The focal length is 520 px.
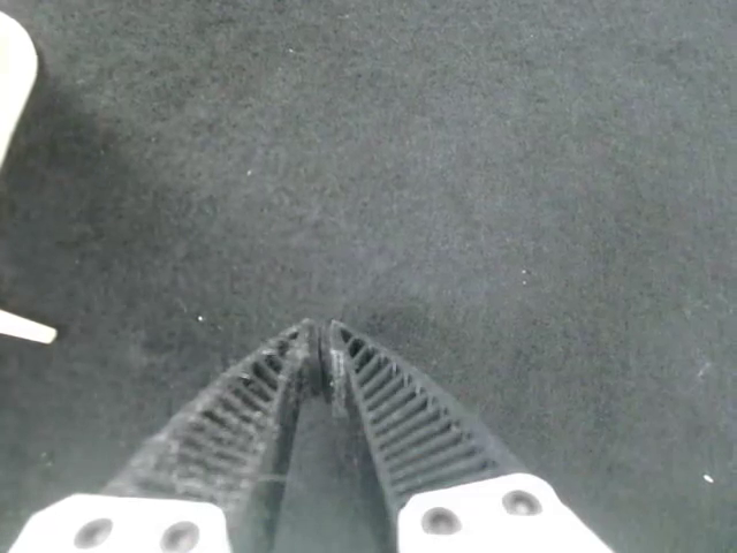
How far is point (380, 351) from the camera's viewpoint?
0.386ft

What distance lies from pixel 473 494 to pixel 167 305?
0.310 ft

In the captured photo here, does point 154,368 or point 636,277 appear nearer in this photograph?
point 154,368

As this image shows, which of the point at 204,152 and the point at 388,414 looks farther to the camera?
the point at 204,152

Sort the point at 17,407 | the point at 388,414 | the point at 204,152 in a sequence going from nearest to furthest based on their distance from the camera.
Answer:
the point at 388,414
the point at 17,407
the point at 204,152

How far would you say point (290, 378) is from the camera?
110 millimetres

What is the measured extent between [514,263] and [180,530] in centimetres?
11.6

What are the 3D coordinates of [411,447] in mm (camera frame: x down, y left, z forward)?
(31, -9, 92)

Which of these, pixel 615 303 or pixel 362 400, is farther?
pixel 615 303

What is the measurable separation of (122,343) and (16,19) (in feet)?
0.329

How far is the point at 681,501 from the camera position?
0.486 feet

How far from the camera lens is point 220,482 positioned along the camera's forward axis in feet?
0.269

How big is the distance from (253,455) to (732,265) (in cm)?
16.0

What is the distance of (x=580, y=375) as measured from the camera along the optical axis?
0.152m

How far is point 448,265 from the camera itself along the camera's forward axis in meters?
0.153

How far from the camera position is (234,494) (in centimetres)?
8.0

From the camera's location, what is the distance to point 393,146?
159 millimetres

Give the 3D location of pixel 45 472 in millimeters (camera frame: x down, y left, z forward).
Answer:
(49, 77, 127)

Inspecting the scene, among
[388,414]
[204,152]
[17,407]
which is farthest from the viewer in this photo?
[204,152]

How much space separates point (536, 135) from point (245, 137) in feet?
0.296

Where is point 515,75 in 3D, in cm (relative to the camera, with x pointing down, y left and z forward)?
(-6.3, -5.0, 17.0)

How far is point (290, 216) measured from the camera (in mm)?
150

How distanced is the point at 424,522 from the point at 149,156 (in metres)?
0.121
